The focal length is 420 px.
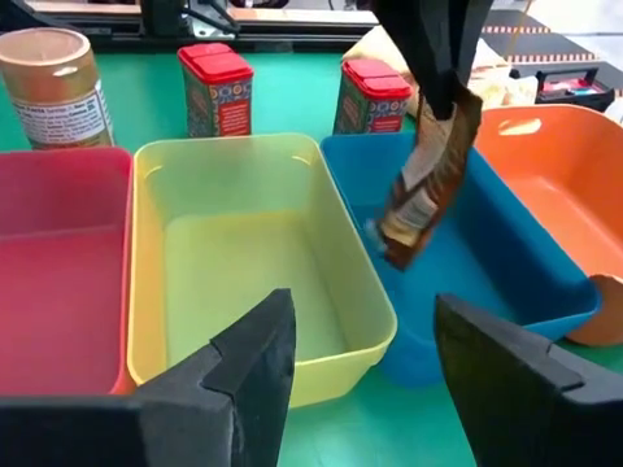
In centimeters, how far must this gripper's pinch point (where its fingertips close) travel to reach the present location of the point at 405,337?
10.9

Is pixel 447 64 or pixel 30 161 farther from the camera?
pixel 30 161

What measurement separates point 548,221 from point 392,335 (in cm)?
26.0

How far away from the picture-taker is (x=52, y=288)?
284mm

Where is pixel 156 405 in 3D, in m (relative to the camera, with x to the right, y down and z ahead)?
(-0.015, 0.017, 0.041)

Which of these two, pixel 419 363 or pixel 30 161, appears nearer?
pixel 419 363

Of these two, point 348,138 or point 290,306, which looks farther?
point 348,138

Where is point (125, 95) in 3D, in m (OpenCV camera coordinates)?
(-0.204, -0.152, 0.473)

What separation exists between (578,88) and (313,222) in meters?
1.895

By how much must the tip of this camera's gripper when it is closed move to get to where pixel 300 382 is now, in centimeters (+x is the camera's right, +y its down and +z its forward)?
(-1.9, 5.3, 9.7)

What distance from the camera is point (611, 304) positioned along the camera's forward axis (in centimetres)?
24.2

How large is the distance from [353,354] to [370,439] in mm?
72

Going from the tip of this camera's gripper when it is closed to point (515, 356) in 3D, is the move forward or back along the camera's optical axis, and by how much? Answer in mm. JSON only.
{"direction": "back", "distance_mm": 40}

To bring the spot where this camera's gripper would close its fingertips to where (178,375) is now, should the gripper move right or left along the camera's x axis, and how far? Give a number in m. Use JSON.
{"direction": "left", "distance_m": 0.035}

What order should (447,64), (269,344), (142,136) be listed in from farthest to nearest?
(142,136), (447,64), (269,344)

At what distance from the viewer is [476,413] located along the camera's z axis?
81 millimetres

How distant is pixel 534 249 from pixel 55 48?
0.349 meters

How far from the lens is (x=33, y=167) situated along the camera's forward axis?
0.932 ft

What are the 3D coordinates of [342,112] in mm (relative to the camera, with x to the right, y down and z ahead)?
(30, -117, 410)

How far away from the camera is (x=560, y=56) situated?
9.951 feet

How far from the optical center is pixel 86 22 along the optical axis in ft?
1.855

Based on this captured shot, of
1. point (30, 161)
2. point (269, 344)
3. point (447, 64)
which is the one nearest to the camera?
point (269, 344)

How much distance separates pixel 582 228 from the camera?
14.85 inches

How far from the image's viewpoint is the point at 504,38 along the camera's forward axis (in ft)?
10.364

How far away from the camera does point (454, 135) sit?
22.1 centimetres

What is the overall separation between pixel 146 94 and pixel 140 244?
0.294m

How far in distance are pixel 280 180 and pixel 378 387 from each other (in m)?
0.172
